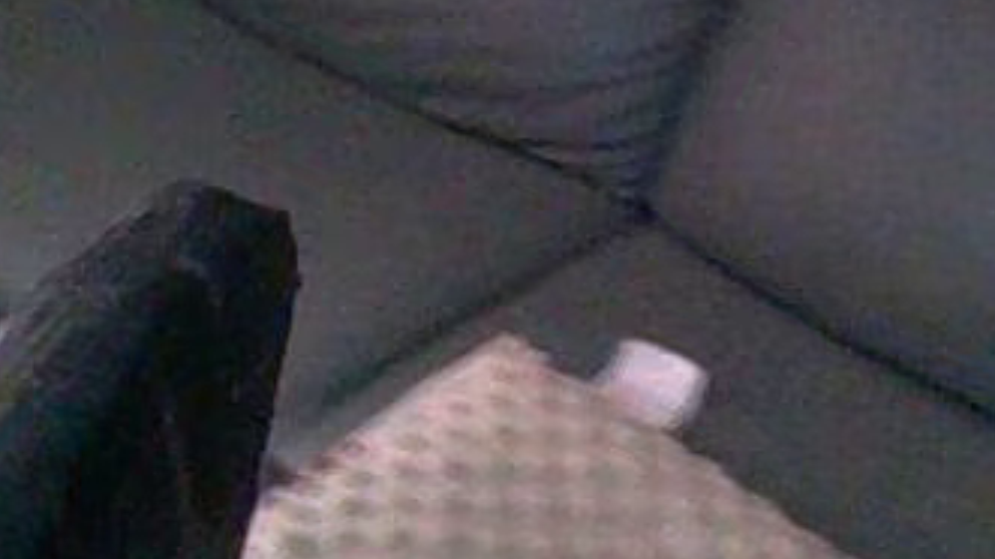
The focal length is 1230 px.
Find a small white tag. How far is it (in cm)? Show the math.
Position in the image: (656, 389)
Edges: (608, 363), (700, 408)
Size in pixels = sqrt((700 - 608)**2 + (408 - 363)**2) = 102 px
Actual size ~ 5.2 cm
Depth = focal length * actual size / size in pixels = 1230 * 5.2 / 102 = 62.7 cm
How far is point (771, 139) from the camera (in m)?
0.73
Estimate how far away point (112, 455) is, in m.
0.07
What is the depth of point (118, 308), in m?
0.07
